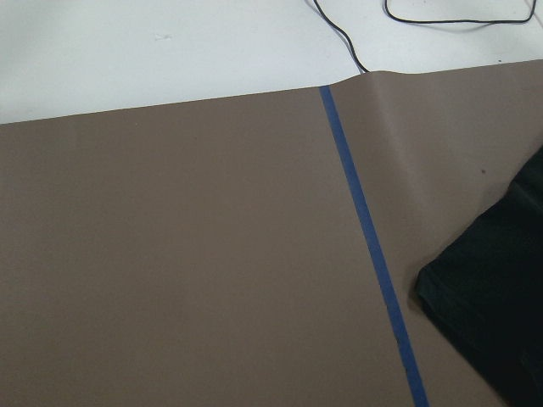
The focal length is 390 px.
Estimate how far from the lens pixel (418, 91) is.
[A] 39.1 centimetres
[B] 18.6 centimetres

[A] 39.1 centimetres

Let me know the depth of pixel (80, 187).
[A] 33.1 centimetres
[B] 15.3 centimetres
[C] 71.5 centimetres
[D] 154.3 centimetres

[A] 33.1 centimetres

From this vantage point, how far off is pixel (82, 302)?
[A] 17.3 centimetres
[B] 29.3 centimetres
[C] 49.7 centimetres
[D] 10.2 centimetres

[B] 29.3 centimetres

Say which is nearer to the lens: pixel (137, 173) or pixel (14, 359).
[A] pixel (137, 173)
[B] pixel (14, 359)

[B] pixel (14, 359)

What distance is pixel (60, 269) from the camera at?
[A] 30.2 centimetres
[B] 15.1 centimetres

[A] 30.2 centimetres

How far away does pixel (420, 69) sit from the point where this was shot?
[A] 33.0 centimetres
[B] 89.5 centimetres
[C] 54.4 centimetres

[C] 54.4 centimetres

